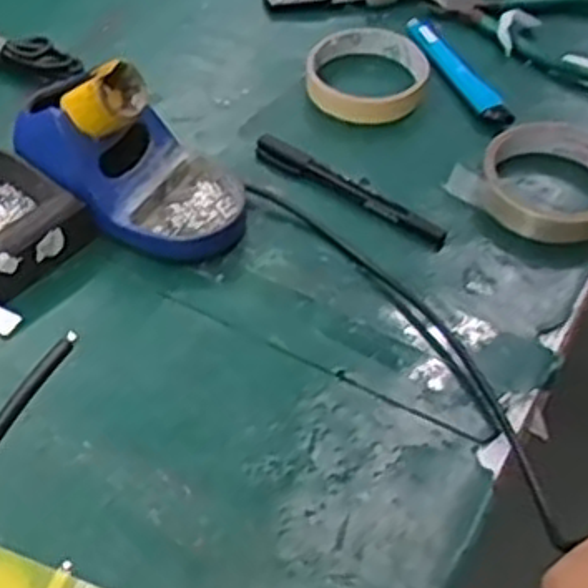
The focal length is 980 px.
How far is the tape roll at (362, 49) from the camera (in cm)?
67.5
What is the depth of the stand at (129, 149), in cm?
58.6
